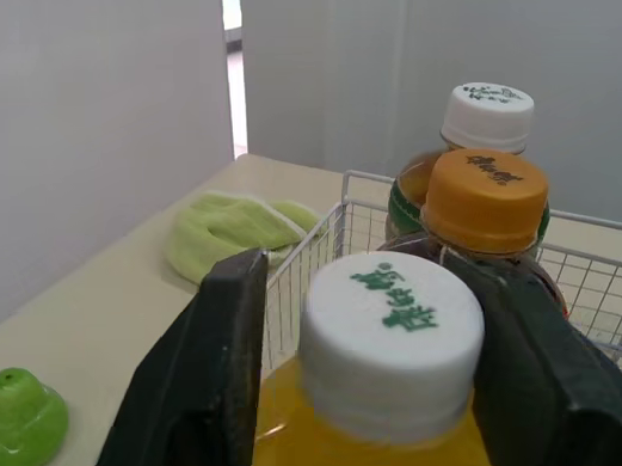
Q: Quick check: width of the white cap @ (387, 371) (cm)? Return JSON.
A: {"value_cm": 2.8}
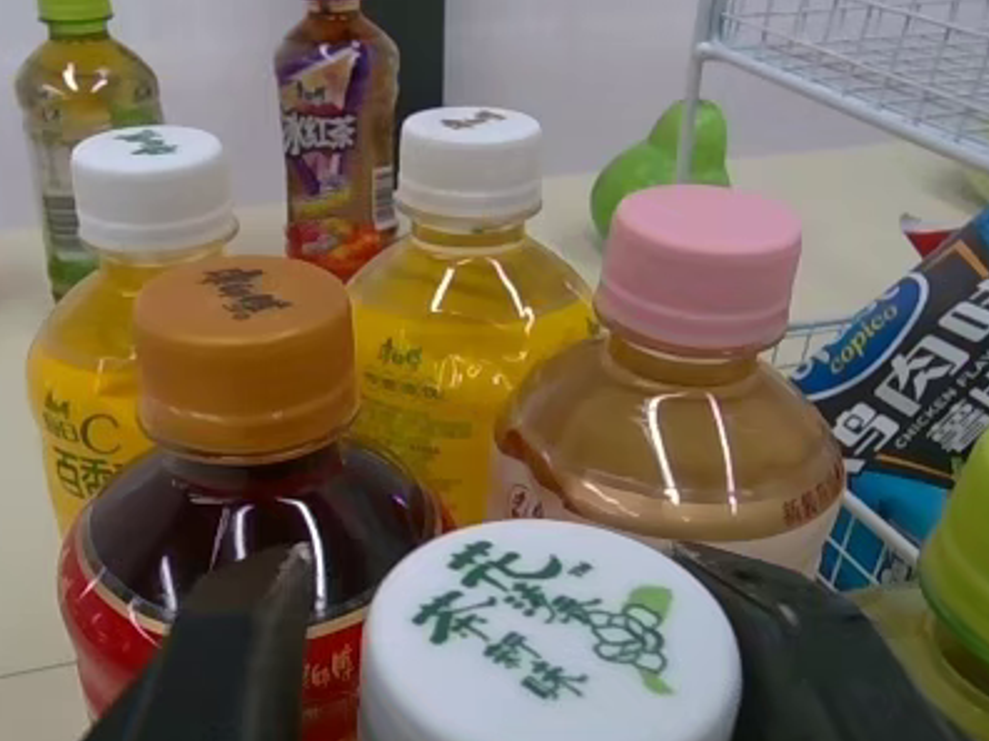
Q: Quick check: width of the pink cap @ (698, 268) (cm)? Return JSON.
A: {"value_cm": 2.8}
